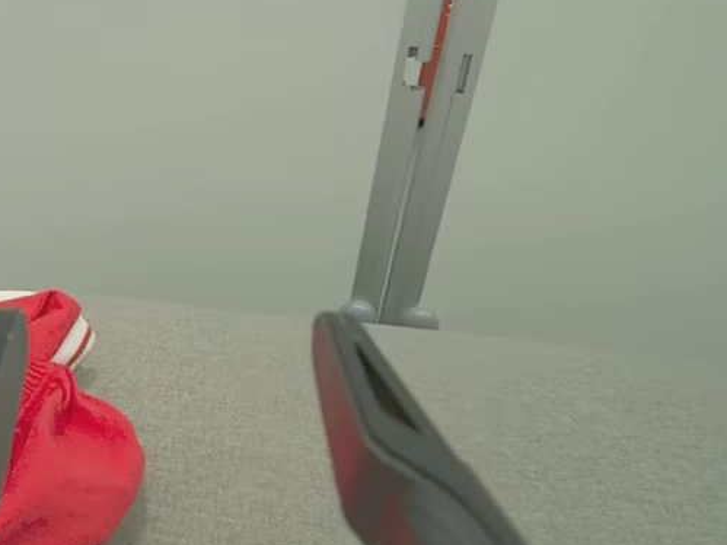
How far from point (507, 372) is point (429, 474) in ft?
1.232

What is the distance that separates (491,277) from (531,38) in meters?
0.236

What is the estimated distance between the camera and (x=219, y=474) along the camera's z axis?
1.002 ft

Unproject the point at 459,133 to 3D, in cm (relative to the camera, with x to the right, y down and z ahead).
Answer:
(8.6, -13.2, 74.1)

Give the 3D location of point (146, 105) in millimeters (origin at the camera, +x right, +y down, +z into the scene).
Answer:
(-210, -167, 683)

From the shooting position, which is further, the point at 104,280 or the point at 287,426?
the point at 104,280

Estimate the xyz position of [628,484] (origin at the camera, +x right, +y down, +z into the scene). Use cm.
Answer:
(11.5, 9.7, 36.3)

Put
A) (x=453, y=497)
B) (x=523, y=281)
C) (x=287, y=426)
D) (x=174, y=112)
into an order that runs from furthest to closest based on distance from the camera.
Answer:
(x=523, y=281)
(x=174, y=112)
(x=287, y=426)
(x=453, y=497)

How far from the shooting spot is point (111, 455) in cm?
24.4

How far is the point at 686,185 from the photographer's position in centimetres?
78.8

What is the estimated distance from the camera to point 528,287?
81.6 cm

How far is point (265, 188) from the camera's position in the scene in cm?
73.6

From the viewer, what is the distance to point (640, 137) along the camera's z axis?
2.504 ft

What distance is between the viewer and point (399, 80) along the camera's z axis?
0.714 m

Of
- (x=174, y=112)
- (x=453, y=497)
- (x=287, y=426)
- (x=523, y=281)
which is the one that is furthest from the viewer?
(x=523, y=281)

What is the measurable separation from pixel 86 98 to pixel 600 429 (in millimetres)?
533

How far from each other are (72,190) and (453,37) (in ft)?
1.300

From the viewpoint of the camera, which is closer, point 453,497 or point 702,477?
point 453,497

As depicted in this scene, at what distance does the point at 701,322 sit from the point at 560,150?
0.807 feet

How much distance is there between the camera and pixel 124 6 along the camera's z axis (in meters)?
0.644

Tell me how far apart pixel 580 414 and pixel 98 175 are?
50.7 cm

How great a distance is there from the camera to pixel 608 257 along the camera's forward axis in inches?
31.87

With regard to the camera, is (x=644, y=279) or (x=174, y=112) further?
(x=644, y=279)
